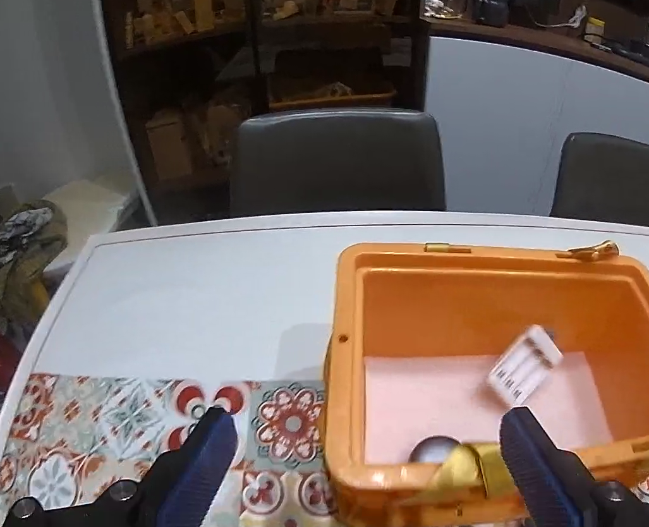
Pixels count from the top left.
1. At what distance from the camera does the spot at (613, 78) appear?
78.3 centimetres
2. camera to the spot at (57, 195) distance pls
139.1 centimetres
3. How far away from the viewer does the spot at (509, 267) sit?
30.3 centimetres
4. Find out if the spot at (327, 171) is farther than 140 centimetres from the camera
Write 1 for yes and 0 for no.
0
